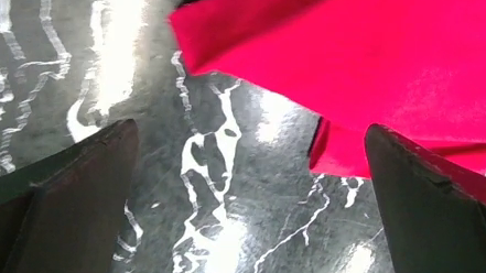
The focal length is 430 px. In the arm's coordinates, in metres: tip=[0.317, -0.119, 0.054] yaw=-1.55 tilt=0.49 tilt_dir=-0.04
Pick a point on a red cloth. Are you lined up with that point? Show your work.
Red cloth: pixel (470, 45)
Where the gripper would land: (249, 84)
Gap right in the picture ≈ 0.083 m
Gap up in the picture ≈ 0.027 m
Picture right, in the arm's axes = (cos(yaw), sin(yaw)) = (cos(-1.55), sin(-1.55)) = (0.021, -1.000)
Picture up, in the arm's axes = (-sin(yaw), cos(yaw)) = (1.000, 0.021)
Move = gap right × picture right + gap up × picture up = 0.083 × (0.021, -1.000) + 0.027 × (1.000, 0.021) = (0.029, -0.082) m
New position = tip + move = (0.317, -0.119) + (0.029, -0.082) = (0.346, -0.201) m
Distance to move = √(0.029² + (-0.082)²) = 0.087 m
Lined up (within 0.02 m)? 0.087 ≥ 0.02, so no
